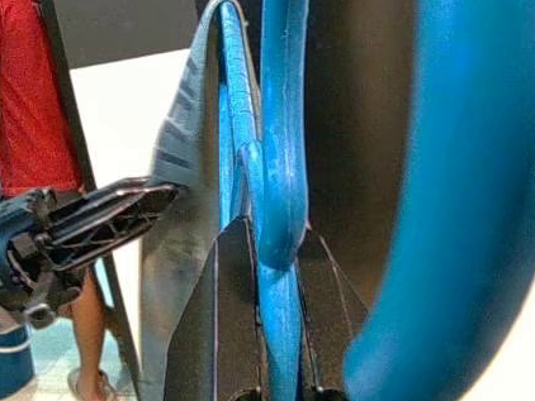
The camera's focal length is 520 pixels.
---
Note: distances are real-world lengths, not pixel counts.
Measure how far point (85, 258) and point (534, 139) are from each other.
24cm
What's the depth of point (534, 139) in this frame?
5cm
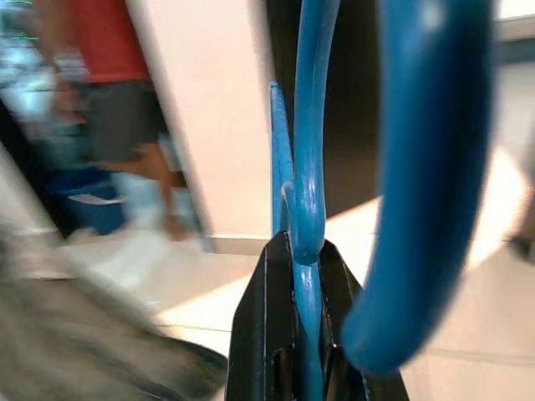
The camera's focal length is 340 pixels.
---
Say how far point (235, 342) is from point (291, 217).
3cm
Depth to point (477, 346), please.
85cm
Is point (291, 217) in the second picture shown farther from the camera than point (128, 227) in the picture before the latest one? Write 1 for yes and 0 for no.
0
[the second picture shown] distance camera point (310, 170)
8cm
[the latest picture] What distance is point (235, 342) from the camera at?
7cm
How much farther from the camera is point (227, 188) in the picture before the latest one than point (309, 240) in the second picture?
5cm
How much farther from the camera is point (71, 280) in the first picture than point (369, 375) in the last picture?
20cm
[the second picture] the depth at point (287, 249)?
9cm
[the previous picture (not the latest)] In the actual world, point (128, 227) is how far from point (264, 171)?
20cm
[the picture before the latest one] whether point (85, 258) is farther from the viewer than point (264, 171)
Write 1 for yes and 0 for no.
1
